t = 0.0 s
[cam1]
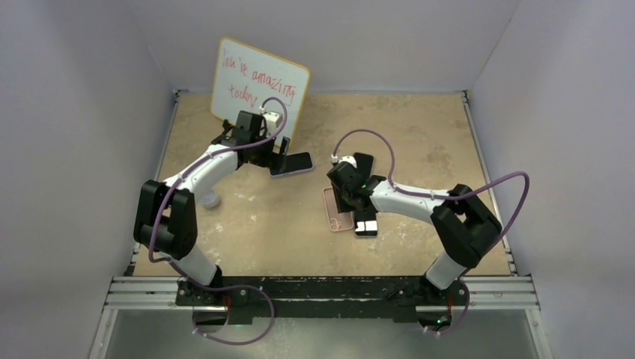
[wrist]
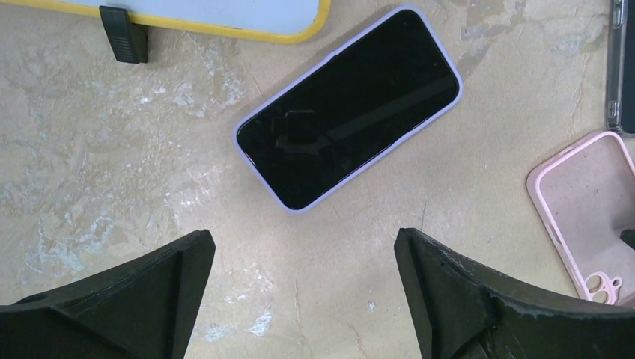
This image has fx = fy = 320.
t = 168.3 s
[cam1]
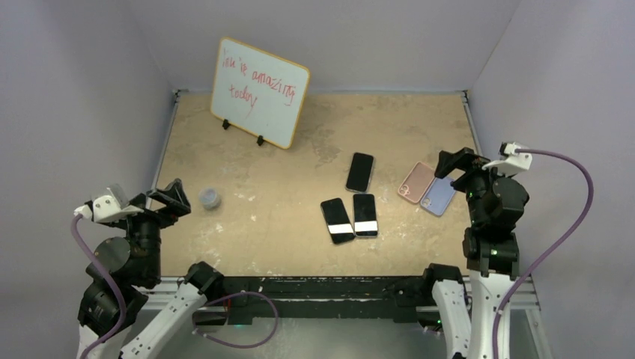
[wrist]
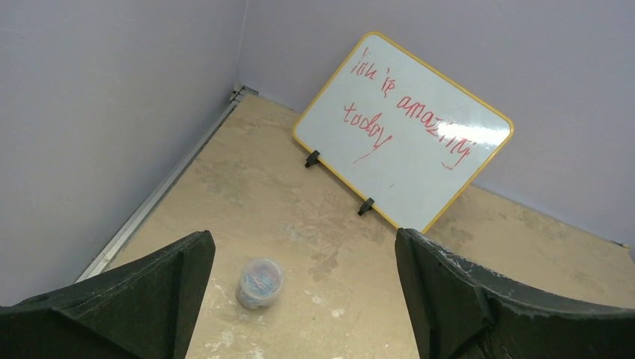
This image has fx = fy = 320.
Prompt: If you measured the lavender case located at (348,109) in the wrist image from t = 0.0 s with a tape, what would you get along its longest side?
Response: 14.9 centimetres

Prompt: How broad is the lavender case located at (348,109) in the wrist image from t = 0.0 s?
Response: 7.4 centimetres

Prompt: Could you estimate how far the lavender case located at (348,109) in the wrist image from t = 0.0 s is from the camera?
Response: 21.3 centimetres

